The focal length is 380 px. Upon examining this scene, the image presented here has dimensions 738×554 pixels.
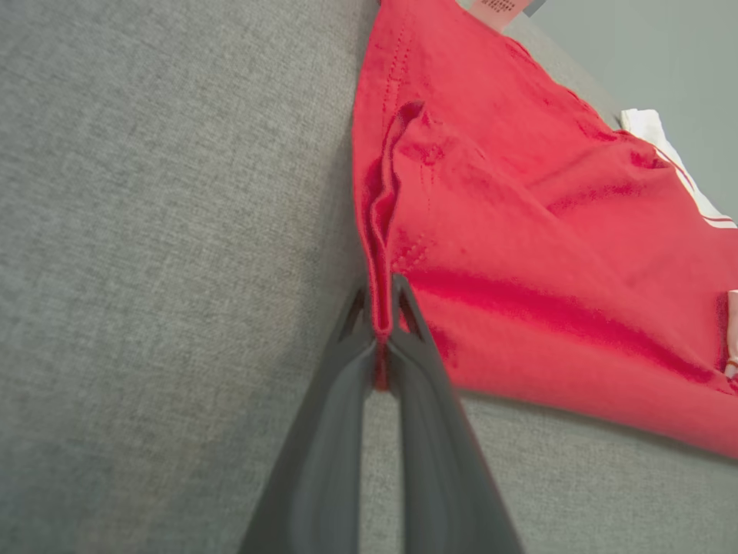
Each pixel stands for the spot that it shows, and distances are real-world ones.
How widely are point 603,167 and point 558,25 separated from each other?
61.0 cm

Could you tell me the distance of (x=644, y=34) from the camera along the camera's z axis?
623 millimetres

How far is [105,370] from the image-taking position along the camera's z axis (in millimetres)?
84

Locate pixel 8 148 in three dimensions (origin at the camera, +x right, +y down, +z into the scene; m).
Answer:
(-0.084, -0.030, 0.083)

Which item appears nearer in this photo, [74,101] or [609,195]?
[74,101]

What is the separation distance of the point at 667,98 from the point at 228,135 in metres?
0.927

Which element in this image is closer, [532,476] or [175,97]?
[175,97]

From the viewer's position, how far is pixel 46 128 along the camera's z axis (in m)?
0.088

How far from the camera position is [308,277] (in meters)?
0.115

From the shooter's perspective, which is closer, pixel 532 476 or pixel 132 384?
pixel 132 384

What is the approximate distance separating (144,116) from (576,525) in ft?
0.693

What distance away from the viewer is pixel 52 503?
73 millimetres

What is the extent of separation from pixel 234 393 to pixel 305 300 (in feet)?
0.105

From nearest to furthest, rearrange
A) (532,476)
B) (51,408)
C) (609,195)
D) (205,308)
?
(51,408) → (205,308) → (532,476) → (609,195)

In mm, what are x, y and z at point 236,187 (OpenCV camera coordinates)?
(-39, -26, 109)

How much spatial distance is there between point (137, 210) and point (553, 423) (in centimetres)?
16.9

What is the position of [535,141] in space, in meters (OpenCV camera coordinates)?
(0.091, -0.075, 0.203)

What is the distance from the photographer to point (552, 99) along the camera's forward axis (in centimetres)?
22.1

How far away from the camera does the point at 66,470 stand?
0.249ft

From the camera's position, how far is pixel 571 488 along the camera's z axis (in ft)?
0.509

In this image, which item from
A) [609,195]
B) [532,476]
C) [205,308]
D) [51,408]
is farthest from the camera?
[609,195]

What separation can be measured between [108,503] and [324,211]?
0.302 feet

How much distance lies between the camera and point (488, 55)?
0.200 meters
